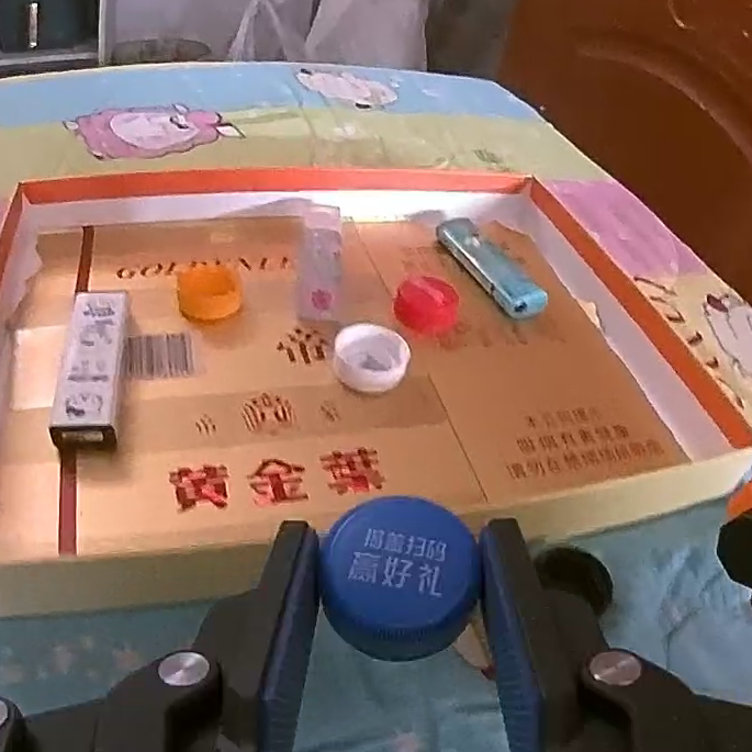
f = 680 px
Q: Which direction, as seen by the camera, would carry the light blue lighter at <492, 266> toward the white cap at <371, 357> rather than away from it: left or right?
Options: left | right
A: left
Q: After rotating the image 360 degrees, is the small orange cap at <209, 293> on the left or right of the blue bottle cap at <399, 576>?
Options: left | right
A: left
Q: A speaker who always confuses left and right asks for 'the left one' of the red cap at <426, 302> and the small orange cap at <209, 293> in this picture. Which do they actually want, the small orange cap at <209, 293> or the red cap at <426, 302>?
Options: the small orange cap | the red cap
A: the red cap
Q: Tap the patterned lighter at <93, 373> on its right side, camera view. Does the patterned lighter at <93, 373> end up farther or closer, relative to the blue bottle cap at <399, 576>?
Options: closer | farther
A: farther
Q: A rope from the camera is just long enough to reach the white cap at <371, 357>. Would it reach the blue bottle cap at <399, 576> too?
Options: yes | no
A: yes
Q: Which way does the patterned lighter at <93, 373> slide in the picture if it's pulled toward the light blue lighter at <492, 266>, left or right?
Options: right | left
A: right
